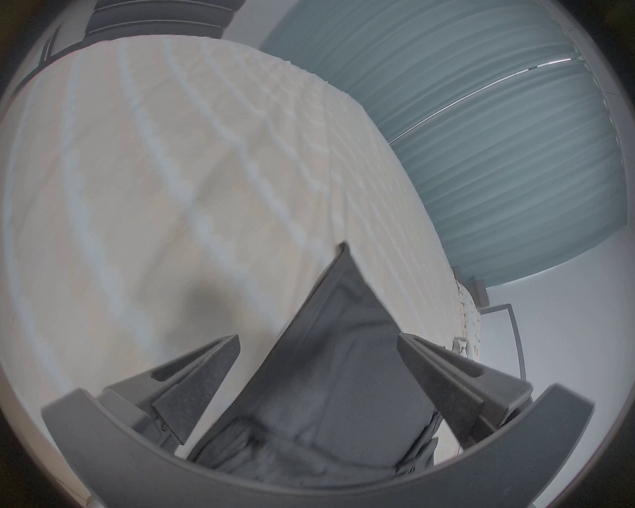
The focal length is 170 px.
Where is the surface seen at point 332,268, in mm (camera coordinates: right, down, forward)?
(18, 16, 191)

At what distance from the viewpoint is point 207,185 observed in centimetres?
12.2

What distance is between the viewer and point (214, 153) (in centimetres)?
13.3

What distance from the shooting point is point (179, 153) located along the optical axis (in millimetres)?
109

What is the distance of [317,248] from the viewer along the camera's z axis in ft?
0.620

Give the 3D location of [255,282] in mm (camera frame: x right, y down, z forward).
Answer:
(-49, 23, 131)

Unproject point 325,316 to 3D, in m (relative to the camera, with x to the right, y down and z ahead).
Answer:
(0.009, 0.060, 0.163)

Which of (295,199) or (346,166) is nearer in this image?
(295,199)

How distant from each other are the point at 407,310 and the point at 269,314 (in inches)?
11.72

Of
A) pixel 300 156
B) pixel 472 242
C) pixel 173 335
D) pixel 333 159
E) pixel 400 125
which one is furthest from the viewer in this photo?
pixel 472 242

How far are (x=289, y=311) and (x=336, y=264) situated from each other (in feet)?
0.261

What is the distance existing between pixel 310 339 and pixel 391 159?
34.73 inches

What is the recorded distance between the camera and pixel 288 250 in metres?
0.162

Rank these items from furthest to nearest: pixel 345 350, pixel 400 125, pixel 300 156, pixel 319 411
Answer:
pixel 400 125, pixel 300 156, pixel 345 350, pixel 319 411

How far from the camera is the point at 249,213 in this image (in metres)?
0.145

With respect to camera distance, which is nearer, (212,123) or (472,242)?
(212,123)

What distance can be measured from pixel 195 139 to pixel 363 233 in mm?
258

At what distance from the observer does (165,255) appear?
0.090m

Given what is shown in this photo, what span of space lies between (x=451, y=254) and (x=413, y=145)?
1044 millimetres

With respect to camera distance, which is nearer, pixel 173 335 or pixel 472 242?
pixel 173 335

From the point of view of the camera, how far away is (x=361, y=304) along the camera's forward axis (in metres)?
0.205

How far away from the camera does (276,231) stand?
0.159m

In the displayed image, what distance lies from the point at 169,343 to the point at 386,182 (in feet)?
1.920
